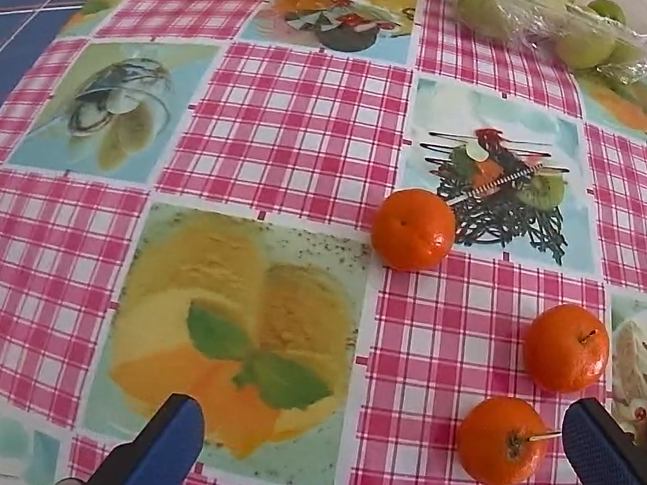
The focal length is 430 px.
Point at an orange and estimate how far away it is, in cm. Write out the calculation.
Position in the image: (413, 224)
Opposite edges: (371, 229), (454, 229)
Size in the image = 454 - 371 = 83 px
Physical size ≈ 3.6 cm
Distance from the camera = focal length × physical size / size in the image = 430 × 3.6 / 83 = 18.7 cm
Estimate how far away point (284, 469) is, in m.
0.160
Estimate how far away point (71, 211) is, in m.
0.187
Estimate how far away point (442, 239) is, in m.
0.186
